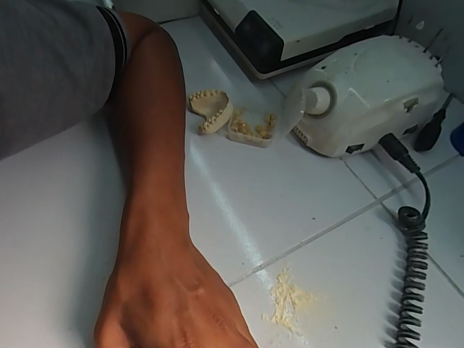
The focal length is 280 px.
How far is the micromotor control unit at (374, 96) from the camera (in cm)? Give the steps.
Edge pixels: (287, 124), (441, 67)
Physical span ≈ 18.2 cm
Span in pixels = √((441 − 287)² + (124 − 67)²) = 164 px
Depth = focal length × physical span ÷ span in pixels = 280 × 18.2 ÷ 164 = 31.1 cm
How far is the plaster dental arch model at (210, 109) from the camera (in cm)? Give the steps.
Edge pixels: (199, 91), (215, 132)
Physical span ≈ 5.4 cm
Span in pixels = √((215 − 199)² + (132 − 91)²) = 44 px
Depth = focal length × physical span ÷ span in pixels = 280 × 5.4 ÷ 44 = 34.4 cm
